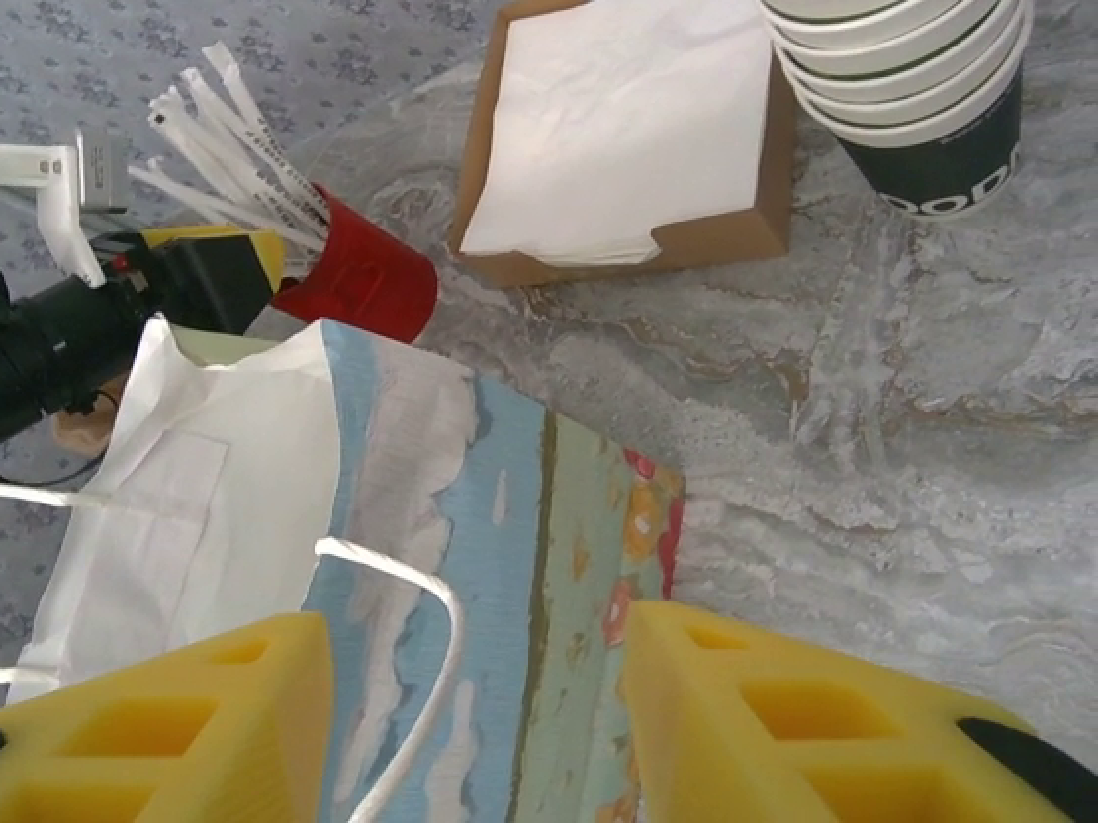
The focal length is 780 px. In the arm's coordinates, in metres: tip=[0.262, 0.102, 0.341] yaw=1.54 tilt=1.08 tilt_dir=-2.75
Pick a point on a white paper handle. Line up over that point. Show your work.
White paper handle: pixel (50, 497)
Going straight down, the gripper lands at: (946, 716)
Offset right in the picture ≈ -0.229 m
Offset up in the picture ≈ 0.075 m
Picture right, in the arm's axes = (cos(yaw), sin(yaw)) = (cos(1.54), sin(1.54)) = (0.031, 1.000)
Picture up, in the arm's axes = (-sin(yaw), cos(yaw)) = (-1.000, 0.031)
Move = offset right × picture right + offset up × picture up = -0.229 × (0.031, 1.000) + 0.075 × (-1.000, 0.031) = (-0.082, -0.227) m
Target = tip + move = (0.262, 0.102) + (-0.082, -0.227) = (0.180, -0.125) m
Distance to move = √((-0.082)² + (-0.227)²) = 0.241 m
Lined up before moving (within 0.02 m)? 0.241 ≥ 0.02, so no
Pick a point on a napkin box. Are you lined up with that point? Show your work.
Napkin box: pixel (748, 234)
Going straight down, the gripper lands at: (946, 716)
Offset right in the picture ≈ -0.024 m
Offset up in the picture ≈ 0.238 m
Picture right, in the arm's axes = (cos(yaw), sin(yaw)) = (cos(1.54), sin(1.54)) = (0.031, 1.000)
Picture up, in the arm's axes = (-sin(yaw), cos(yaw)) = (-1.000, 0.031)
Move = offset right × picture right + offset up × picture up = -0.024 × (0.031, 1.000) + 0.238 × (-1.000, 0.031) = (-0.239, -0.017) m
Target = tip + move = (0.262, 0.102) + (-0.239, -0.017) = (0.023, 0.085) m
Distance to move = √((-0.239)² + (-0.017)²) = 0.240 m
Lined up (within 0.02 m)? 0.240 ≥ 0.02, so no
